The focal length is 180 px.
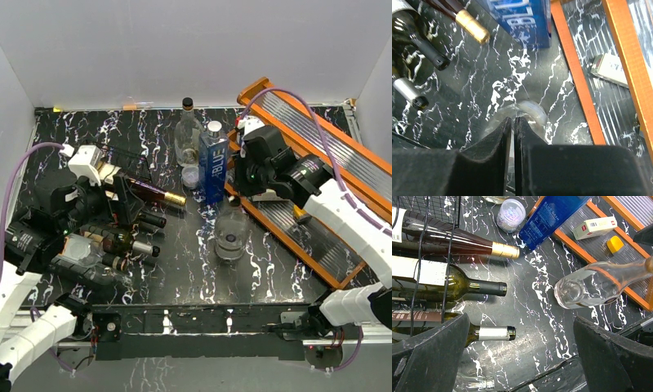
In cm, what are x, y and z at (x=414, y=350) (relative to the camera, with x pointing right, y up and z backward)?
(-4.7, -2.5, -7.5)

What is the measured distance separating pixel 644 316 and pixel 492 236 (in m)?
0.551

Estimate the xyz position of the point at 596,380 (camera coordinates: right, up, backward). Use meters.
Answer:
(0.043, -0.051, -0.102)

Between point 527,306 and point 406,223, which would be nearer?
point 406,223

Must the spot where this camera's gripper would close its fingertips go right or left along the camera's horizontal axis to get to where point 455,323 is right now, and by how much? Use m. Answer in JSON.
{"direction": "left", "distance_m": 0.044}

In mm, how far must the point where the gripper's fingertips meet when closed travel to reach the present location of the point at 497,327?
197

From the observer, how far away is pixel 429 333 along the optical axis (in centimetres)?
9.8

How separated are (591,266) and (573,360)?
253 millimetres

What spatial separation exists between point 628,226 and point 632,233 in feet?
0.093

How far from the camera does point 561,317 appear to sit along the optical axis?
46.6 centimetres

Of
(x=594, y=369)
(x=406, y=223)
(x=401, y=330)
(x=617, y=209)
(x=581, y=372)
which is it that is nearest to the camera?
(x=594, y=369)

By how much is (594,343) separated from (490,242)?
0.315 metres

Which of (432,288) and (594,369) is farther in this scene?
(432,288)

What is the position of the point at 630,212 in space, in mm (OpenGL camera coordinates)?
(245, 185, -395)

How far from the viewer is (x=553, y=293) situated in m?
0.469

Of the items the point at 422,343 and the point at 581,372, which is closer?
the point at 422,343

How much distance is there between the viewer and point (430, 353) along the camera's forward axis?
0.089 meters

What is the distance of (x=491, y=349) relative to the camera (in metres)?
0.386

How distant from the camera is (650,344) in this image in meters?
0.503

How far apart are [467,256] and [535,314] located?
21.2cm

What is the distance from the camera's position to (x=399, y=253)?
31.7 cm

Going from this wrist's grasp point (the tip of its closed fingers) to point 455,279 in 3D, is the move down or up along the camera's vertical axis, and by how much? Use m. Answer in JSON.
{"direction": "up", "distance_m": 0.044}

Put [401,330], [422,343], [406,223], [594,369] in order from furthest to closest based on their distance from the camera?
[406,223]
[401,330]
[594,369]
[422,343]

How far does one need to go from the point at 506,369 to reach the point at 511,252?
0.846ft

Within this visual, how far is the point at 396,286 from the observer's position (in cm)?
27.9

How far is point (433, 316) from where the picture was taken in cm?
29.1

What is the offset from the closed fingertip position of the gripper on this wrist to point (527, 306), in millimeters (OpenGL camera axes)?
(14, -13, -286)
